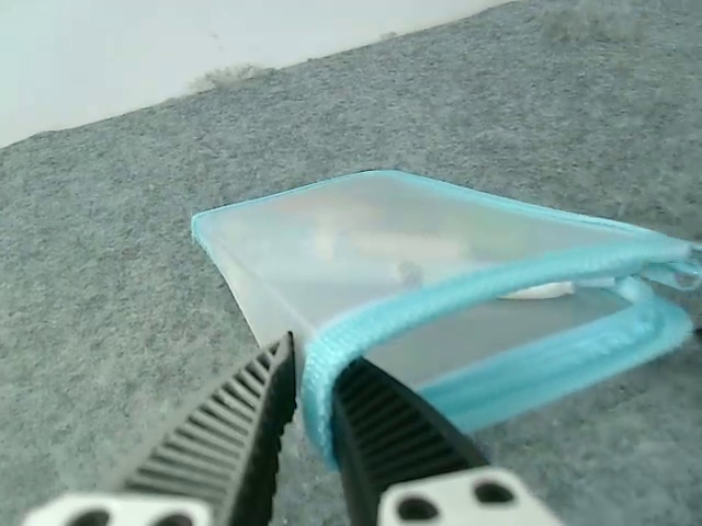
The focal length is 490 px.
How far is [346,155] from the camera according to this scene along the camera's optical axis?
0.311m

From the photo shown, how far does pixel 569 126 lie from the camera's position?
0.283 m

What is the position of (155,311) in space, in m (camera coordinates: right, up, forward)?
(-0.099, -0.024, 0.253)

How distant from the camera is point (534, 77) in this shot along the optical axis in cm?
31.3

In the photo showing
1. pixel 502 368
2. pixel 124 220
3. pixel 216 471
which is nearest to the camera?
pixel 216 471

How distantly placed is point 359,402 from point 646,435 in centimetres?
13.7

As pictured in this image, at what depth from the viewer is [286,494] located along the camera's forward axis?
18.6 centimetres

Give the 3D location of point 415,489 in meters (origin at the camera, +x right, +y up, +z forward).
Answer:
(0.010, -0.034, 0.076)

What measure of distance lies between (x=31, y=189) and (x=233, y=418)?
0.308m

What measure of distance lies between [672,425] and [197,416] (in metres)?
0.174

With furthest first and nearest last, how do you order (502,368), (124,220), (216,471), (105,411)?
(124,220)
(105,411)
(502,368)
(216,471)

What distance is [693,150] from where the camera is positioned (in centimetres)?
26.0

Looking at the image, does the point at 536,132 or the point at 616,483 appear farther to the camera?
the point at 536,132

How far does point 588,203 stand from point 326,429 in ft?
0.651

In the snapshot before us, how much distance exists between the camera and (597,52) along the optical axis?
319 mm

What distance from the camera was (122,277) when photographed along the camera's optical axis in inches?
10.62

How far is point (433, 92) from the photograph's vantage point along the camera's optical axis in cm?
32.8

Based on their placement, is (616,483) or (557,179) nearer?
(616,483)

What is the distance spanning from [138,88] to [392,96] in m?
0.190

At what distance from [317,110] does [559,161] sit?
0.532 ft

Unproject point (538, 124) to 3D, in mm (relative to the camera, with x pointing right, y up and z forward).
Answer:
(109, 82, 287)

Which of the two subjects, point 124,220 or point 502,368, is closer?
point 502,368

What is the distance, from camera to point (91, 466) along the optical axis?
0.206m
